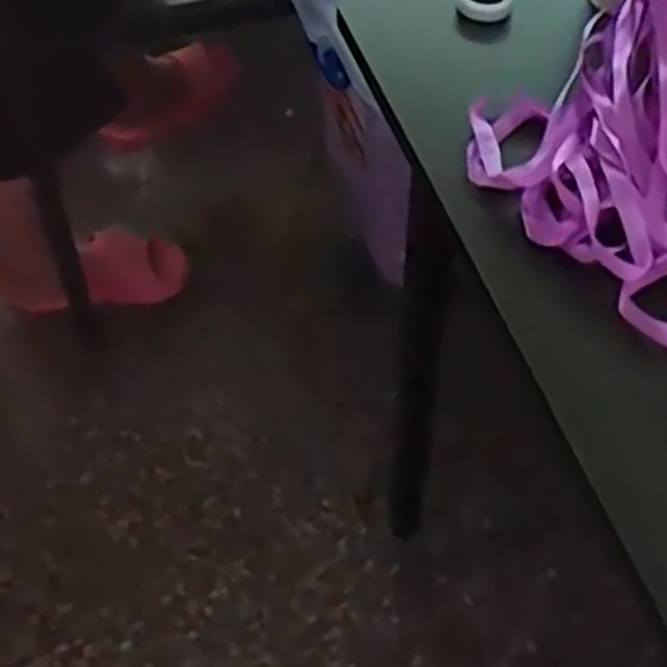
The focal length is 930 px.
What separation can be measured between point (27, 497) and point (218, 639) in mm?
323

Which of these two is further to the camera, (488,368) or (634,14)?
(488,368)

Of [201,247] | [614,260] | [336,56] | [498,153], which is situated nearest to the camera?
[614,260]

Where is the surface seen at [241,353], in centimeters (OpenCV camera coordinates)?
(-12.8, 2.6, 135.0)

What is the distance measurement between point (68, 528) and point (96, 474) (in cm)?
7.7

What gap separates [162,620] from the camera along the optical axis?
1.141 metres

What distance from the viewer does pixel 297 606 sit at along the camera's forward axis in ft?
3.771

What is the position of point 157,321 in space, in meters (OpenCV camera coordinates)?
(-0.257, -0.020, 1.422)

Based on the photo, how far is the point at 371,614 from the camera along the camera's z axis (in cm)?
113.9

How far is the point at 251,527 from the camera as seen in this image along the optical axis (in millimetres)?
1211

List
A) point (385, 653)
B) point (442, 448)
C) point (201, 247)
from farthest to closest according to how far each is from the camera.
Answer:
point (201, 247)
point (442, 448)
point (385, 653)

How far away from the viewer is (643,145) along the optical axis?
0.444 meters

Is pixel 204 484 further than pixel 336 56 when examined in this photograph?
Yes

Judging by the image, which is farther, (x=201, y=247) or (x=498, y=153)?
(x=201, y=247)

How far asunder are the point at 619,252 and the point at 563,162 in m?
0.057

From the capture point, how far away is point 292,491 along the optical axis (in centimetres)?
122.0

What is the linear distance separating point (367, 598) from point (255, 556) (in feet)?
0.486

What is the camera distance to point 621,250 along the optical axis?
42.2cm

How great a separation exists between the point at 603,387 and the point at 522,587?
30.95 inches

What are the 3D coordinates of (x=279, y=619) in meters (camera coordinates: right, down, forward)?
(-0.060, 0.333, 1.144)

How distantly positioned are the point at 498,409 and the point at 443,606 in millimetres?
255

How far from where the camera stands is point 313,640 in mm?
1127

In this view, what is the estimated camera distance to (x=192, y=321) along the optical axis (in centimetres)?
139.9
